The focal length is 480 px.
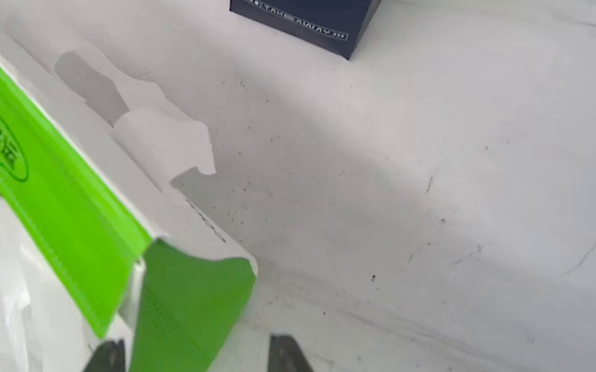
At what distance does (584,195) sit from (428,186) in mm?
114

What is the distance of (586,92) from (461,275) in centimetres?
20.1

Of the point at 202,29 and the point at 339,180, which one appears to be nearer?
the point at 339,180

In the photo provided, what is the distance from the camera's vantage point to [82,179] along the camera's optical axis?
0.109m

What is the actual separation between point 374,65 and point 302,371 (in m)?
0.384

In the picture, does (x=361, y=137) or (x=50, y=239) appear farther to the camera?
(x=361, y=137)

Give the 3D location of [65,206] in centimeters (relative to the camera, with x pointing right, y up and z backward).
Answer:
(-5.8, -0.5, -11.3)

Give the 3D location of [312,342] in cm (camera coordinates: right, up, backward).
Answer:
(0.4, -9.4, -35.6)

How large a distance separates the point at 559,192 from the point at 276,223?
0.218 metres

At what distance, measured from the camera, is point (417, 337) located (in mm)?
369

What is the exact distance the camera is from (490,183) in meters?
0.420

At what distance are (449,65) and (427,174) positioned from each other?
0.107 meters

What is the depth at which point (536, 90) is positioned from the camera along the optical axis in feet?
1.507

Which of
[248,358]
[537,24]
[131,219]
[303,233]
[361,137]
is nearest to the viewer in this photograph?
[131,219]

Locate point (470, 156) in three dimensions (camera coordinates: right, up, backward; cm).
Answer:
(13.1, 2.6, -42.6)

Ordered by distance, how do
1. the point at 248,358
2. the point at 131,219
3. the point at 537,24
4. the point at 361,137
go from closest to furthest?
the point at 131,219
the point at 248,358
the point at 361,137
the point at 537,24

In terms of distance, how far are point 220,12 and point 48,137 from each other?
366 millimetres

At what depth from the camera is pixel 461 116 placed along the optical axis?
43.9cm

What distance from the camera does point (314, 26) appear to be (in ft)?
1.355

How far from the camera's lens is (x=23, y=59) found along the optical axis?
4.87 inches

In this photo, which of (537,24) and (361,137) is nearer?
(361,137)

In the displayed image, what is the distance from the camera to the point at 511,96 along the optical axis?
1.487 ft

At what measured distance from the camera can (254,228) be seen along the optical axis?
0.375m
